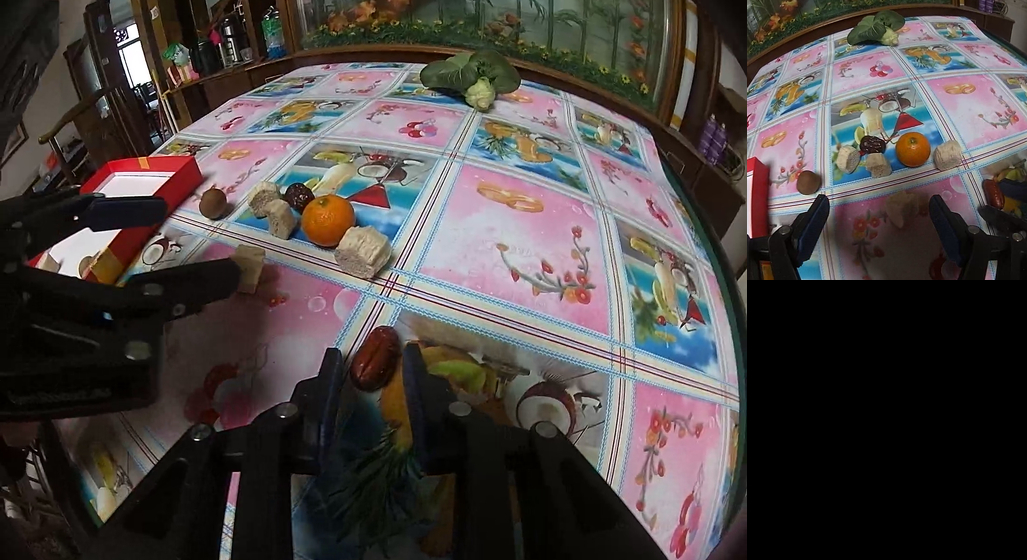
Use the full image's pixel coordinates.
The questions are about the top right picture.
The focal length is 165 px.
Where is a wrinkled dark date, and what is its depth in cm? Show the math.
Location: (872, 144)
Opposite edges: (859, 145), (886, 143)
Span in the image = √((886 − 859)² + (145 − 143)²) = 27 px
True span ≈ 2.7 cm
Depth = focal length × true span / span in the image = 165 × 2.7 / 27 = 16.5 cm
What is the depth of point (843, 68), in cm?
28.9
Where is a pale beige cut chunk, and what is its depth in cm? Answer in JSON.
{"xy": [901, 208], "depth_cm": 13.6}
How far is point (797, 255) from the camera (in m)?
0.060
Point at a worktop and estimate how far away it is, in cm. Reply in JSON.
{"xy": [982, 111], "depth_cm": 18.0}
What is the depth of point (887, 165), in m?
0.143
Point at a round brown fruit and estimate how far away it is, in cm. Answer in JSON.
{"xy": [808, 182], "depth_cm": 14.6}
